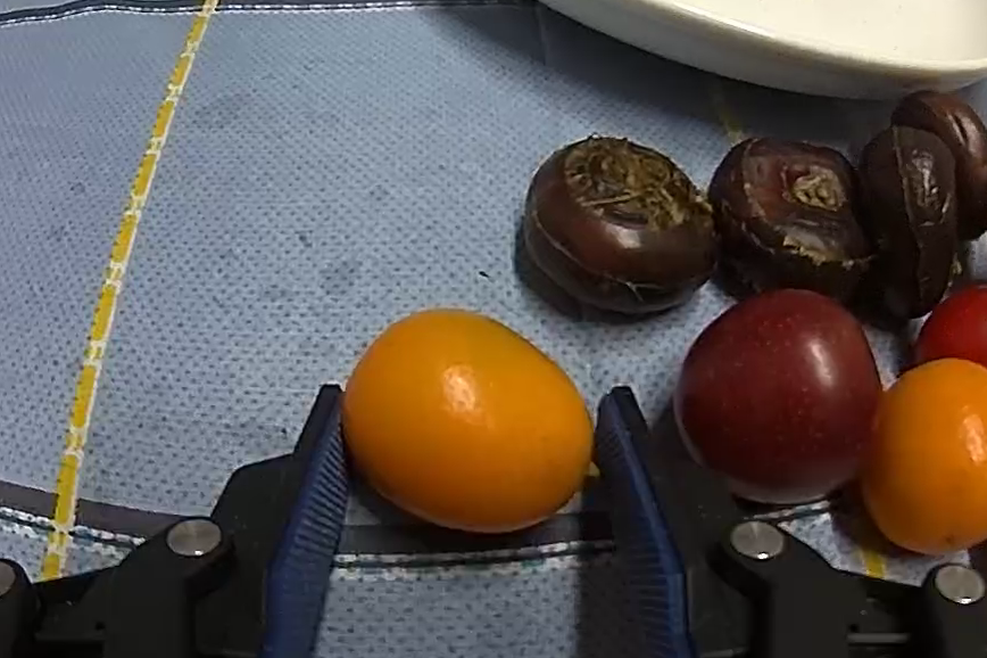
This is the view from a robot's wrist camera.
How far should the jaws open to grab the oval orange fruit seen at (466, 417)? 0.039 metres
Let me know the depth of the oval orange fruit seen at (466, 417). 0.097 metres
